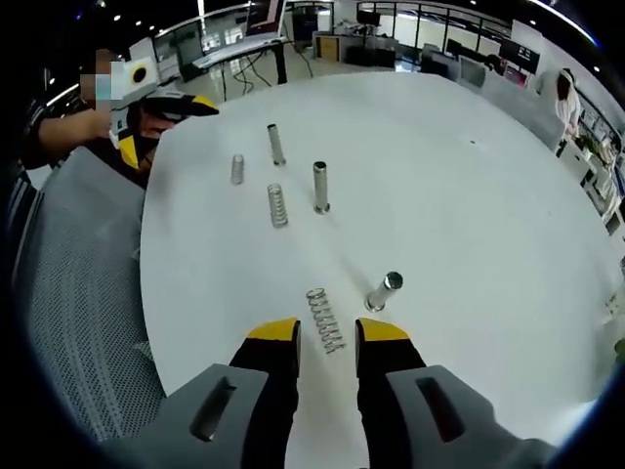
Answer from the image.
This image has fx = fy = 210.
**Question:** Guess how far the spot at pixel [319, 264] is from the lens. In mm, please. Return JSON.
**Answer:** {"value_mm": 179}

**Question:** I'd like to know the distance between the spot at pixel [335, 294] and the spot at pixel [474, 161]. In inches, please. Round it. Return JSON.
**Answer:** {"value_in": 13}

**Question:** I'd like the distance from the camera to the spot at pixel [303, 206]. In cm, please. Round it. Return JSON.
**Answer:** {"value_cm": 22}

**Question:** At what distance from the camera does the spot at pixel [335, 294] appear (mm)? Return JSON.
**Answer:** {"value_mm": 163}

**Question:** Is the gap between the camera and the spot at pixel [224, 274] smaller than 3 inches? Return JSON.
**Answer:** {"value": false}

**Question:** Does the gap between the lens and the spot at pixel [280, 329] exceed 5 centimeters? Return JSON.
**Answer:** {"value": true}

